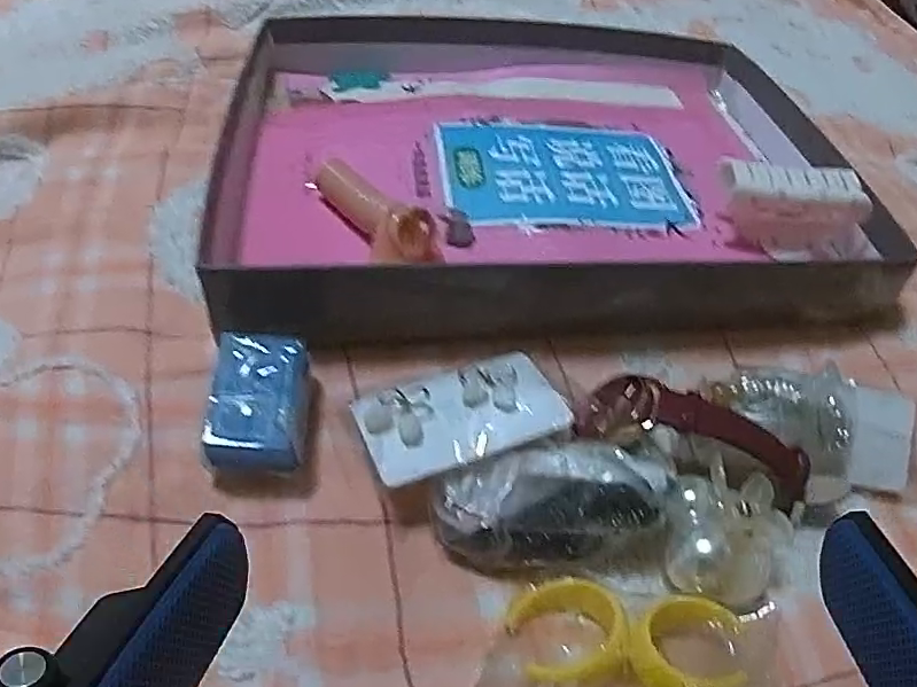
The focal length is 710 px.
### In comparison with the bag at (629, 639), is the orange tube positioned left or right in the photo?
left

### If the bag at (629, 639) is your reference, is the blue printed card at (566, 180) up or down in this image?
up

### one word, left or right: which side of the dark red watch is the orange tube on in the picture?
left

### Would the small blue box at (258, 400) have to shift to the right or to the left to be centred horizontally in the shot?
right

### Which way along the image's horizontal axis does the blue printed card at (566, 180) need to go to meet the dark red watch? Reply with left or right.
right

### Which way must the small blue box at (258, 400) move to reach the dark shallow box at (531, 301), left or right?
right

### What is the depth of the bag at (629, 639) relative to the orange tube, as seen from the camera: farther or closer?
closer

### From the viewpoint of the camera, is the earring card at (459, 412) to the right or left of the small blue box at (258, 400)?
right

